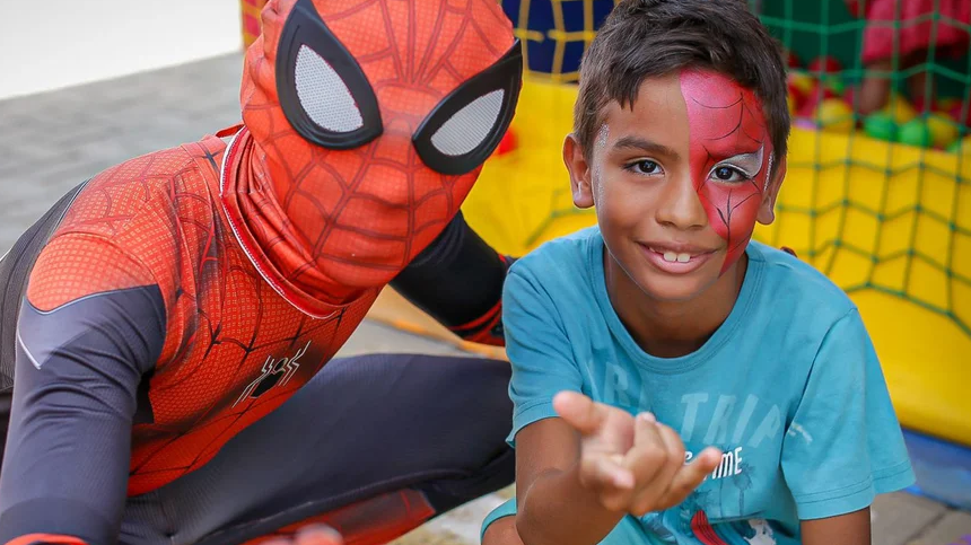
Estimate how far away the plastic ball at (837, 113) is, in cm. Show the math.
Opposite edges: (815, 115), (853, 115)
True size ~ 12.8 cm
Size in pixels = 853 - 815 = 38 px
Focal length ~ 1170 px
Depth = focal length * true size / size in pixels = 1170 * 12.8 / 38 = 394.1 cm
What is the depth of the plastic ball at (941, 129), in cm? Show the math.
Opposite edges: (941, 115), (941, 148)
True size ~ 10.5 cm
Size in pixels = 148 - 115 = 33 px
Depth = focal length * true size / size in pixels = 1170 * 10.5 / 33 = 372.3 cm
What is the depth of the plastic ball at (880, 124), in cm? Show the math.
Opposite edges: (862, 126), (898, 126)
True size ~ 11.2 cm
Size in pixels = 898 - 862 = 36 px
Depth = focal length * true size / size in pixels = 1170 * 11.2 / 36 = 364.0 cm
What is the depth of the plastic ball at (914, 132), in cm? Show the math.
Opposite edges: (897, 135), (931, 135)
True size ~ 10.3 cm
Size in pixels = 931 - 897 = 34 px
Depth = focal length * true size / size in pixels = 1170 * 10.3 / 34 = 354.4 cm
